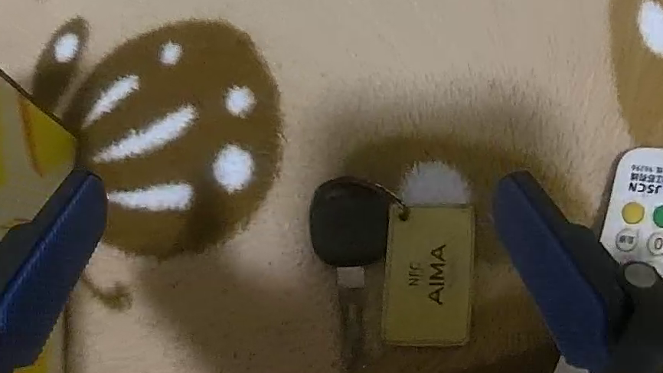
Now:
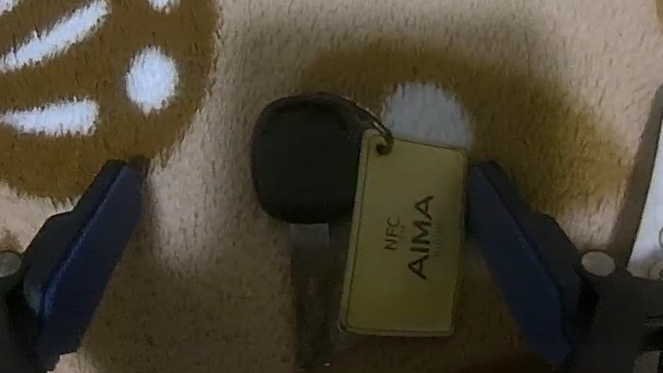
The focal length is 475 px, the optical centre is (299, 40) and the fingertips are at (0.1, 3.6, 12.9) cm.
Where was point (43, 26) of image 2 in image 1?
[140, 125]
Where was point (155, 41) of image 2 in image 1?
[234, 139]
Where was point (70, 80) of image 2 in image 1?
[167, 168]
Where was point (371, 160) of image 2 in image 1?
[396, 224]
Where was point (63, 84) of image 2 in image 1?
[161, 171]
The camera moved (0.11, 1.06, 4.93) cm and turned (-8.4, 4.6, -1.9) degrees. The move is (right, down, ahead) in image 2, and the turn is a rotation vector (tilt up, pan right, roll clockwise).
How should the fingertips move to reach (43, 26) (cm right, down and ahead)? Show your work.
Match in image 1: (140, 125)
Lens distortion: too large to triangulate
Depth by eye ≈ 14.8 cm
Right of the camera ≈ -8.9 cm
Down from the camera ≈ -0.5 cm
From the fingertips = (right, down, depth) - fingertips = (-8.9, -0.5, 14.8) - (0.1, 3.6, 12.9) = (-9.0, -4.1, 1.9) cm
Between the fingers? no
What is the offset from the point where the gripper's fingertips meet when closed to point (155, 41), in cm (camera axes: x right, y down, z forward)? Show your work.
Match in image 1: (234, 139)
Lens distortion: small
With the camera's turn undone = (234, 139) rotated by (8.4, -4.6, 1.9) degrees = (194, 66)
Shift in x = 194 - 155 = 39 px
Pixels from centre = 194 - 299 = -105 px
Depth = (focal length * move right - pixels from centre * move ahead) / shift = (475 * 0.11 - (-105) * 4.93) / 39 = (52.25 - (-517.65)) / 39 = 569.9 / 39 = 14.6 cm
Right of the camera ≈ -4.6 cm
Down from the camera ≈ 0.1 cm
From the fingertips = (right, down, depth) - fingertips = (-4.6, 0.1, 14.6) - (0.1, 3.6, 12.9) = (-4.7, -3.5, 1.7) cm
Between the fingers? no
